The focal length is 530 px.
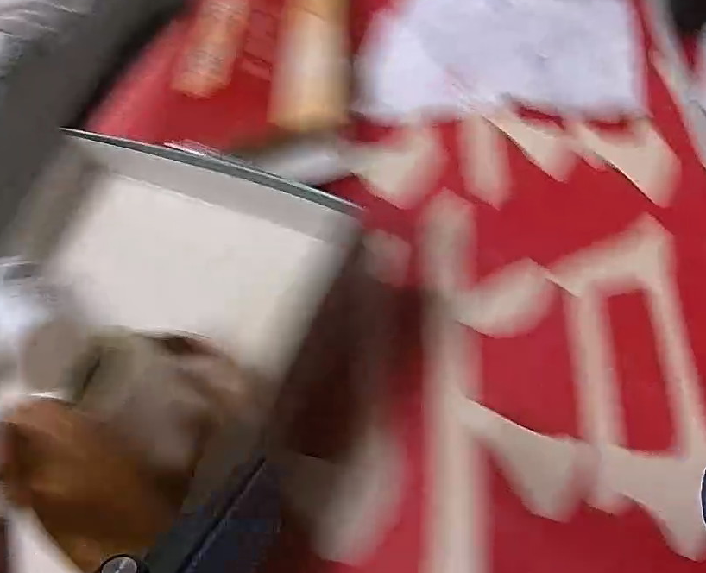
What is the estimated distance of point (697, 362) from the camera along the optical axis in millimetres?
164

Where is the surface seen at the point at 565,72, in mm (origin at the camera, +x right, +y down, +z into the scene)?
(108, -117, 252)

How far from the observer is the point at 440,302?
0.21m

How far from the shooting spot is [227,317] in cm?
21.6

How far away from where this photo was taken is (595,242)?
20.1 centimetres

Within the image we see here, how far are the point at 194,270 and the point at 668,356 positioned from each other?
200 millimetres

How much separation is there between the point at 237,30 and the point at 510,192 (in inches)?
9.18

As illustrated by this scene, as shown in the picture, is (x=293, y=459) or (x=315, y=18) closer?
(x=293, y=459)

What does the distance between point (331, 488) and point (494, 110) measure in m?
0.19

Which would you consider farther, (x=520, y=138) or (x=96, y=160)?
(x=96, y=160)

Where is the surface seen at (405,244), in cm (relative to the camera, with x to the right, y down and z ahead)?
(2.2, -1.8, 22.9)

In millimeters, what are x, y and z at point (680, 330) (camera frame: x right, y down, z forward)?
(122, 16, 172)

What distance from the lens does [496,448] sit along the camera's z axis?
17.5 centimetres

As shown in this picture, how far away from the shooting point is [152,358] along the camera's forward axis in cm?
16.8

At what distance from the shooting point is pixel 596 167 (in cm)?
21.9

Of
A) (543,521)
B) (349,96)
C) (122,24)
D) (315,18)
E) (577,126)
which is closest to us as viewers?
(543,521)

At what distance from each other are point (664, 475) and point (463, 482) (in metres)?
0.07

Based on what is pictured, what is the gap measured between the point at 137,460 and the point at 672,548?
0.18m

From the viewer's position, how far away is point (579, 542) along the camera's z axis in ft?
0.49

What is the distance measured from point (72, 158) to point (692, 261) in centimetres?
31.2

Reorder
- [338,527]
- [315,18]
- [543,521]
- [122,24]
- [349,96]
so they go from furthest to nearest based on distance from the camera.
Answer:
[122,24]
[315,18]
[349,96]
[338,527]
[543,521]

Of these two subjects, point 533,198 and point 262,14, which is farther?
point 262,14

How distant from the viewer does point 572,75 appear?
249 mm
